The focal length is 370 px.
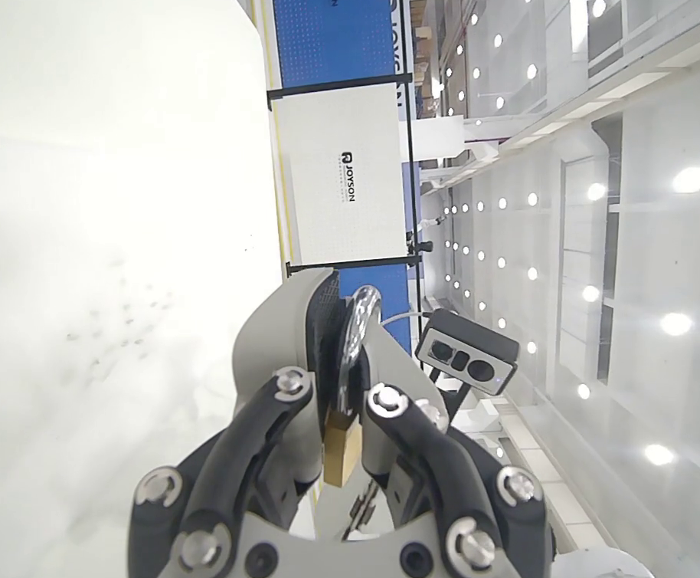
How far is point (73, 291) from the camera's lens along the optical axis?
20.2cm

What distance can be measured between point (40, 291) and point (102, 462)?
0.369 ft

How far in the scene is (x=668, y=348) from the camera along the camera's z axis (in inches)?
158.20

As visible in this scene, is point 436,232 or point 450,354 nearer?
point 450,354

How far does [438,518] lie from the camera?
0.212 feet

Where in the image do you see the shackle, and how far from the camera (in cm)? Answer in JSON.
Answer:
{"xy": [358, 320], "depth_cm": 11.8}

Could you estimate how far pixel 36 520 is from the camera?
16.7cm

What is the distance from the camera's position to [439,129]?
5.795 metres

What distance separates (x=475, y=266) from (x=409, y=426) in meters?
8.023

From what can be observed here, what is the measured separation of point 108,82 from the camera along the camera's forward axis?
237 millimetres

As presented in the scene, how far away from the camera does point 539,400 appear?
6.171m

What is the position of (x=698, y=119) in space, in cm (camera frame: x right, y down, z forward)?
(356.5, -174.6, 357.5)

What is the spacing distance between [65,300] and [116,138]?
118 millimetres

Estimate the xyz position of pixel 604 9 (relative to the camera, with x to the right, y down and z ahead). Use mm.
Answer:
(3004, -3301, 4189)

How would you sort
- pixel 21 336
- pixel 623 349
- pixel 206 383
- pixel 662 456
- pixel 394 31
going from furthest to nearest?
1. pixel 623 349
2. pixel 662 456
3. pixel 394 31
4. pixel 206 383
5. pixel 21 336

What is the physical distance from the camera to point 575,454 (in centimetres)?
530.7

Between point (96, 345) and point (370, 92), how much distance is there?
9.977ft

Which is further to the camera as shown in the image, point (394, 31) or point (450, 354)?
point (394, 31)
